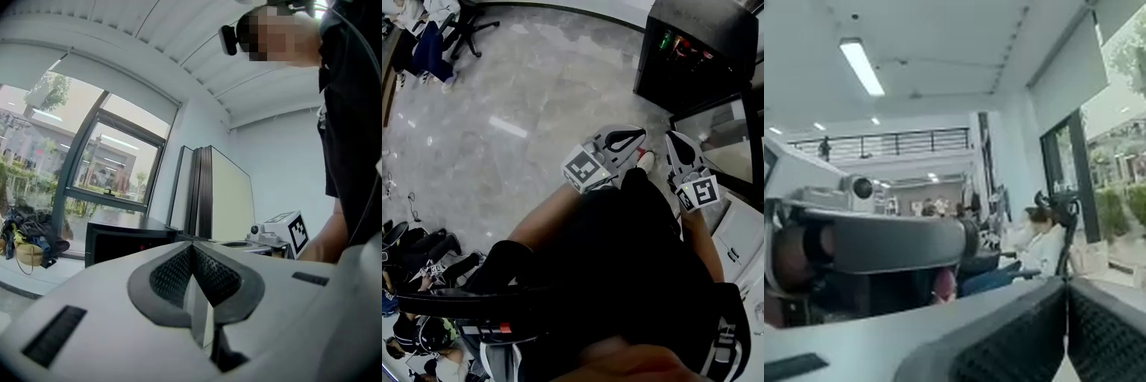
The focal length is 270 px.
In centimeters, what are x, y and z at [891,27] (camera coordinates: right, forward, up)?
(-75.2, 260.9, 159.1)

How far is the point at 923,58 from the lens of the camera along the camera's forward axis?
324.0 cm

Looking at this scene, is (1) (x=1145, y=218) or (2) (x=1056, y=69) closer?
(1) (x=1145, y=218)

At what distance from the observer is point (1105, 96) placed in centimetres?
181.6

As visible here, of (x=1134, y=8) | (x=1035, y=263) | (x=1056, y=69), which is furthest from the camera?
(x=1056, y=69)

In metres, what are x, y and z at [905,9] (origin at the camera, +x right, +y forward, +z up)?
(-0.578, 2.336, 1.633)

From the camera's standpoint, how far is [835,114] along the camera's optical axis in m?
4.193

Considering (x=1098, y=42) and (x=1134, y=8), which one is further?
(x=1098, y=42)

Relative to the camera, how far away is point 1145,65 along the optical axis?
1.303m

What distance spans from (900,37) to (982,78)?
147.6cm

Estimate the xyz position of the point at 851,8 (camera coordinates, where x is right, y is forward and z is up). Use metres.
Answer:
(-1.066, 2.270, 1.569)

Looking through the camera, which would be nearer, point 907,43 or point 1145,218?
point 1145,218

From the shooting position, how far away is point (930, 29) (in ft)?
8.737

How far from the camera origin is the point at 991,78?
12.720 ft

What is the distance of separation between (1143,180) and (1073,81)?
1191mm

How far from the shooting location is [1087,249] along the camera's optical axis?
219.5cm

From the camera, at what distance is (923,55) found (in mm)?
3152

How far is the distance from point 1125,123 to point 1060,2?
1173 mm

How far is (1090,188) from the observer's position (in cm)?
232.6

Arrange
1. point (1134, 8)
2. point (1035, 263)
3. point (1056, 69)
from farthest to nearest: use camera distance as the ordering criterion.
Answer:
point (1056, 69)
point (1035, 263)
point (1134, 8)

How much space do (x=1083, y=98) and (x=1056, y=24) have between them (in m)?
0.782

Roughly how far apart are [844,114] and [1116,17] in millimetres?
3914

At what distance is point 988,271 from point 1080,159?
136.3cm
